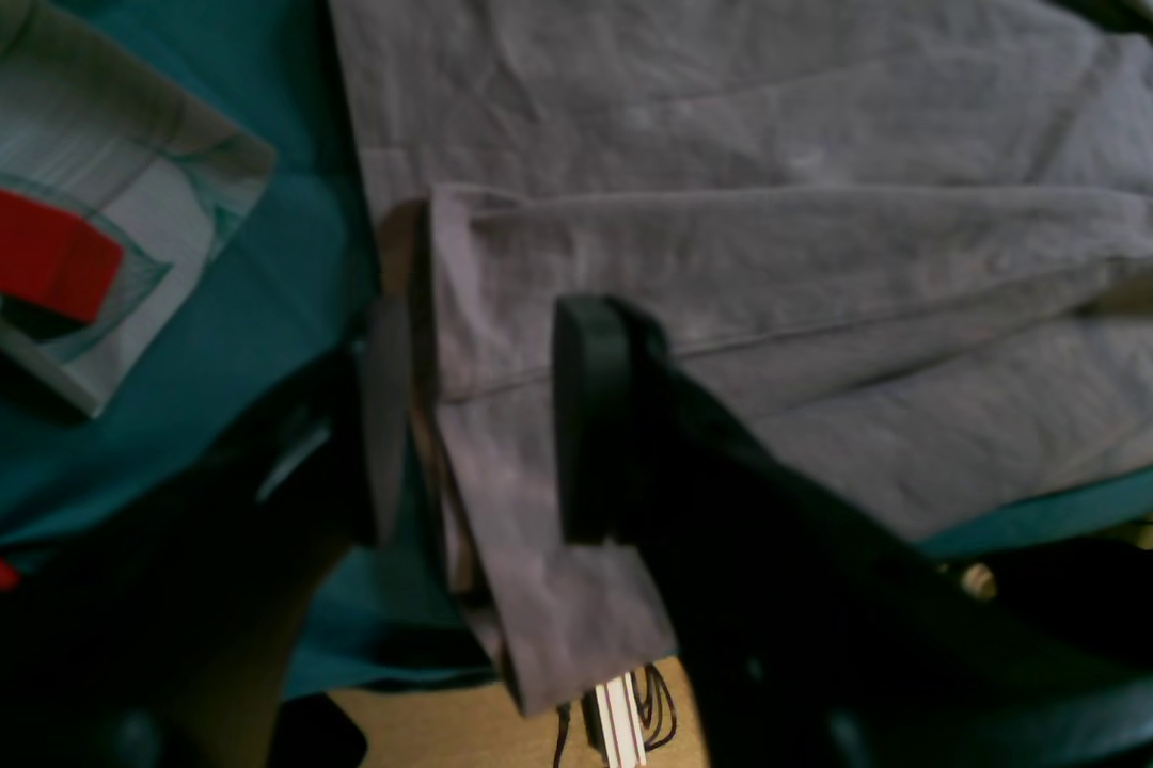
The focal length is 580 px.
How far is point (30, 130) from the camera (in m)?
0.20
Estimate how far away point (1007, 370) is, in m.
0.23
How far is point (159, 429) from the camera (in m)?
0.20
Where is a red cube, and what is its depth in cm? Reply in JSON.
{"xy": [31, 251], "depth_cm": 17.3}
